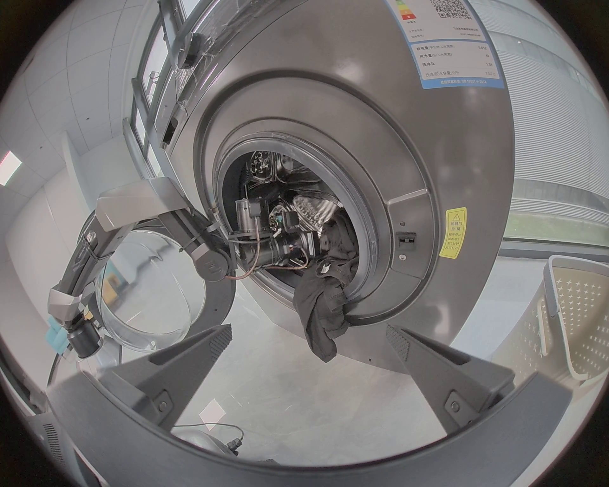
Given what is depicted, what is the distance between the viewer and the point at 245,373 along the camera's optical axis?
49.9 centimetres

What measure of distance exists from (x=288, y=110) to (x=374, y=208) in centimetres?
13.2

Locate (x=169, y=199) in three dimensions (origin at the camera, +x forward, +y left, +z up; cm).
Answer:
(19.0, 19.3, 6.2)

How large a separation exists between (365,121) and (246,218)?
0.683ft

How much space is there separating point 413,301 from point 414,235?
0.101 meters

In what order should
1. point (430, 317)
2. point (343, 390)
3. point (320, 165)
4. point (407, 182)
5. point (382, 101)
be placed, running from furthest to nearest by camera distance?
1. point (343, 390)
2. point (430, 317)
3. point (320, 165)
4. point (407, 182)
5. point (382, 101)

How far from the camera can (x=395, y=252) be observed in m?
0.173

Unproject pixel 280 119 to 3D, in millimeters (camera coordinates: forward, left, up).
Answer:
(149, 27, 132)

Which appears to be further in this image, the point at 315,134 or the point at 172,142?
the point at 172,142

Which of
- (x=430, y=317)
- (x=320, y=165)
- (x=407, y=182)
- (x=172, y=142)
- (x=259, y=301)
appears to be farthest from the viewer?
(x=259, y=301)

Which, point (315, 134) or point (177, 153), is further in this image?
point (177, 153)

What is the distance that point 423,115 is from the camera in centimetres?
8.3

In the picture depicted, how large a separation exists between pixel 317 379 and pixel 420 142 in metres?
0.604

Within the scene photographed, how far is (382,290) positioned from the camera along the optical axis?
215mm

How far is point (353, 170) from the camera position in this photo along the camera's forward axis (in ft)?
0.485

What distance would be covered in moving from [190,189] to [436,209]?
47.2 cm

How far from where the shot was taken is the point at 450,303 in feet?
0.512

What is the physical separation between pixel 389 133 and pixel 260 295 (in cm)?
52.1

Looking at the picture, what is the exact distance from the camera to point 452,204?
0.350 ft

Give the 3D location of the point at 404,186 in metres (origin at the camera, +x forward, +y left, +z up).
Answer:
(0.127, -0.087, 0.050)

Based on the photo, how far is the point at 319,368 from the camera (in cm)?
45.6

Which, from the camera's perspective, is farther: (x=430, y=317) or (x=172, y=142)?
(x=172, y=142)

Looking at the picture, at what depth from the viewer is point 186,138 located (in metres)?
0.235
